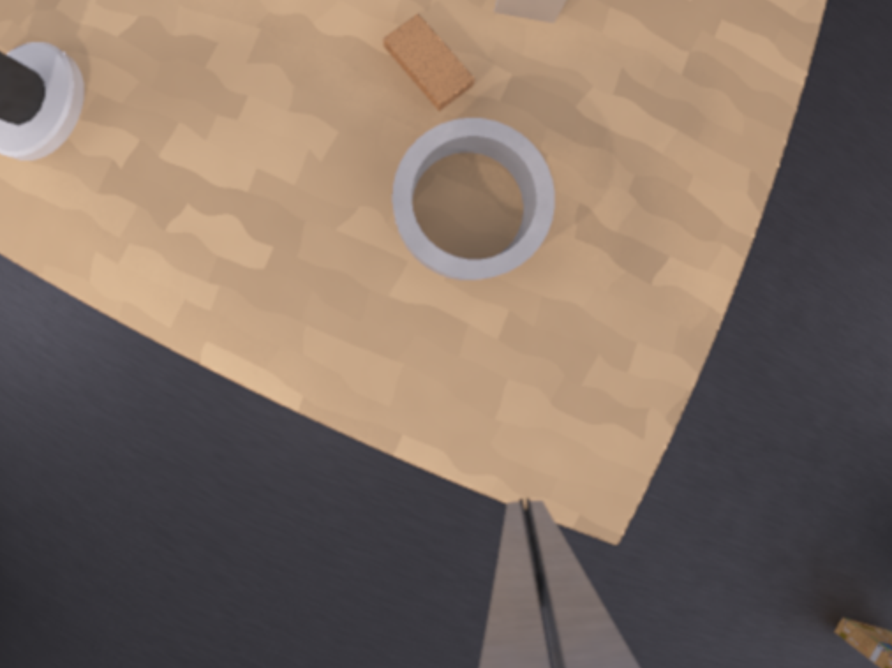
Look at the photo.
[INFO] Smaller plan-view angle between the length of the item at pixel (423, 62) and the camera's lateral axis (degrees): 51°
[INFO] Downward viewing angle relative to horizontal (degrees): 85°
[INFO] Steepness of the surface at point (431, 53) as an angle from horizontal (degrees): 0°
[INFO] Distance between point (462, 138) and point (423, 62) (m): 0.069 m
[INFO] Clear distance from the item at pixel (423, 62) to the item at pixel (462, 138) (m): 0.020 m
